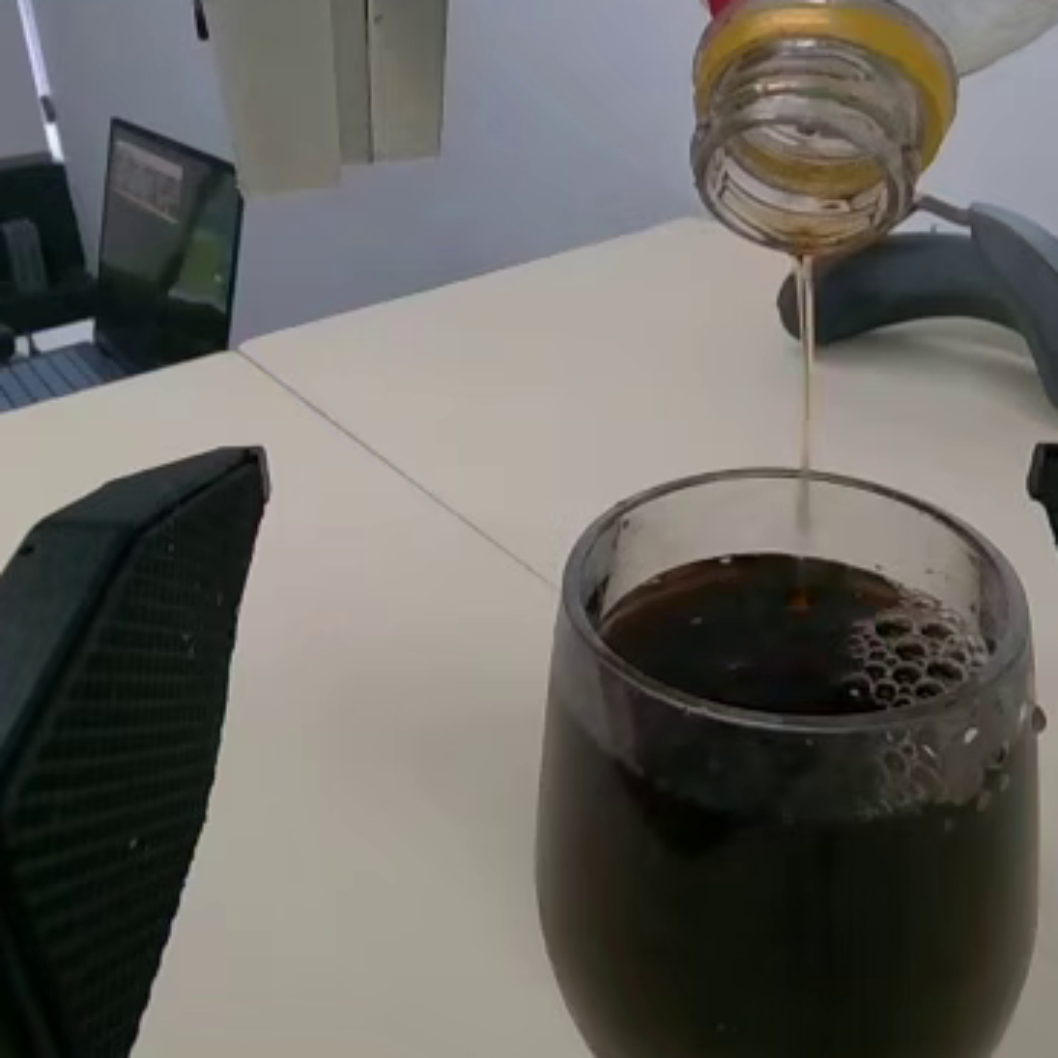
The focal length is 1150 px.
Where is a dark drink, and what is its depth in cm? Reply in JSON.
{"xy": [798, 888], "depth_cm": 12.8}
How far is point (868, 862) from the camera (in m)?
0.127
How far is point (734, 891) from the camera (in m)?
0.130
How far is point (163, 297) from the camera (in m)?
0.948
